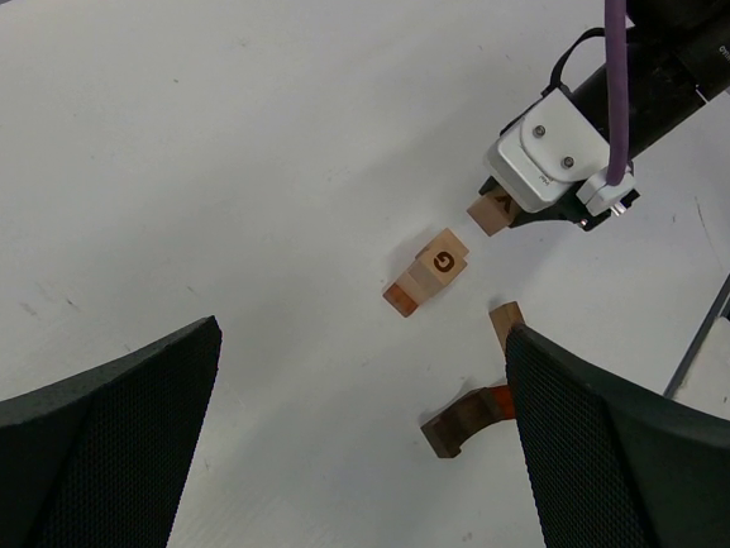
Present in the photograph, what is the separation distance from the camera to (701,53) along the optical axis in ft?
0.82

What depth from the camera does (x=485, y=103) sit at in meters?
0.56

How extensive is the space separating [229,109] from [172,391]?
40.6 cm

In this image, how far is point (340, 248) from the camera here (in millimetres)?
452

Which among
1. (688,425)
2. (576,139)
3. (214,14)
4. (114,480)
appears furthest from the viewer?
(214,14)

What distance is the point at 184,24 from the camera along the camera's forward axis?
19.25 inches

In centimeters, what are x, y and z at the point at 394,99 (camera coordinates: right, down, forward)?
(3.1, -18.6, 52.6)

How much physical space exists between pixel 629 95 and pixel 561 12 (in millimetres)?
467

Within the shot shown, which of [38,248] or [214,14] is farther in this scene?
[214,14]

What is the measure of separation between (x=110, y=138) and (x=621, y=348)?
0.52 m

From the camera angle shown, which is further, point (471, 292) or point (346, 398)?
point (471, 292)

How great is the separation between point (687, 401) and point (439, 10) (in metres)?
0.52

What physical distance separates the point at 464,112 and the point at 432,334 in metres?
0.26

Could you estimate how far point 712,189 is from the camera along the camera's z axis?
0.61 meters

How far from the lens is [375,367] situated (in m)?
0.42

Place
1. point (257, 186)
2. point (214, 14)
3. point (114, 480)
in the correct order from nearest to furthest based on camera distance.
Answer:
point (114, 480)
point (257, 186)
point (214, 14)

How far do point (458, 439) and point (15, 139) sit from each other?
441mm

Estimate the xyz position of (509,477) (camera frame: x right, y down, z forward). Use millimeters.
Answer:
(124, 175, 421)

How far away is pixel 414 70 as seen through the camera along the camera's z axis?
0.55m

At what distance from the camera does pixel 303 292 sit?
0.43m

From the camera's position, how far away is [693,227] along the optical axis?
1.904 feet

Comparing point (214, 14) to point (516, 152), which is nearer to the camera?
point (516, 152)

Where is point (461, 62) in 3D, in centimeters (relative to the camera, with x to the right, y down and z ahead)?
(11.2, -24.6, 57.0)
